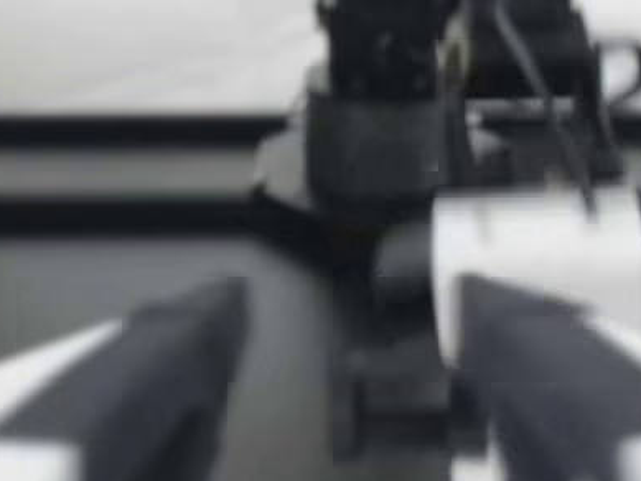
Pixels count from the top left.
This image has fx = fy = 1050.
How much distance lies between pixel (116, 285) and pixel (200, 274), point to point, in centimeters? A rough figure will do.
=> roughly 5 cm
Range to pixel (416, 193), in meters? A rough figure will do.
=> roughly 0.73 m
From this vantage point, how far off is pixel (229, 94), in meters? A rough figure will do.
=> roughly 1.02 m
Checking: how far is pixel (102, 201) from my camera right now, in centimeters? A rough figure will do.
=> roughly 77 cm
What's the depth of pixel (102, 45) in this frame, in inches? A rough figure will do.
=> roughly 39 in
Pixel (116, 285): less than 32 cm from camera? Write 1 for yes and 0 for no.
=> 0
